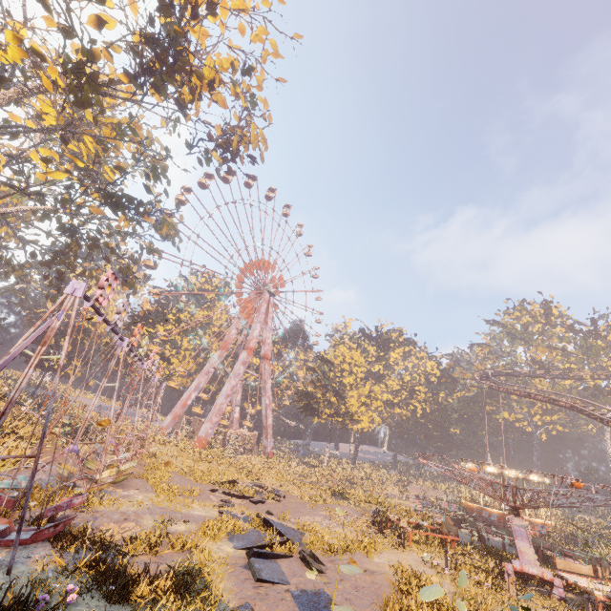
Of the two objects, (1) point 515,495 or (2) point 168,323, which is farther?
(2) point 168,323

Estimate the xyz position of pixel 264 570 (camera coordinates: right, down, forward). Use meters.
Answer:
(-1.15, 7.54, 8.70)

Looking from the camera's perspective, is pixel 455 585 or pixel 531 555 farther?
pixel 531 555

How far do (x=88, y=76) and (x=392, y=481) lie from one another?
58002 mm

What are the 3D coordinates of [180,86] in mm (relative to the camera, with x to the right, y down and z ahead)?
(-7411, -13033, 18172)

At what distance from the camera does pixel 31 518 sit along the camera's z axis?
9.58 metres

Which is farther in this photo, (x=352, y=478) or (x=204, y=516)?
(x=352, y=478)

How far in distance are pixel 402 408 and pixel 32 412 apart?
188 feet

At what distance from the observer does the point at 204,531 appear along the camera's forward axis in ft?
36.1

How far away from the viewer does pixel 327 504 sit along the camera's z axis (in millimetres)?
21891

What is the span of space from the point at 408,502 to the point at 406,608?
2967cm

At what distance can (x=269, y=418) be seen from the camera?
163ft

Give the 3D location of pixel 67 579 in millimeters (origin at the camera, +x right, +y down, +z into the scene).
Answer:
(-4794, 5524, 6148)

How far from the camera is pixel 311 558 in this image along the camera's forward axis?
10.5 m

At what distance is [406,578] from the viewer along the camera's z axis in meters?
9.45

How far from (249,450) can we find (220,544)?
41.4 m

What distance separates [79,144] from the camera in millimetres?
21062

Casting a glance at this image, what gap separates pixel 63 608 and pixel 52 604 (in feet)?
1.80

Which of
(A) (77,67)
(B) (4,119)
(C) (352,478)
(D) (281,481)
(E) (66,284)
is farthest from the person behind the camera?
(C) (352,478)

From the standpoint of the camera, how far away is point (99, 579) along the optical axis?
6.13m

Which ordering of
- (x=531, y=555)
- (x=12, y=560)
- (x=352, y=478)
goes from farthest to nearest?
(x=352, y=478) → (x=531, y=555) → (x=12, y=560)

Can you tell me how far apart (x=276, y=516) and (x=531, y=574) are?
1048cm

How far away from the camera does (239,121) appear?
19.3 m
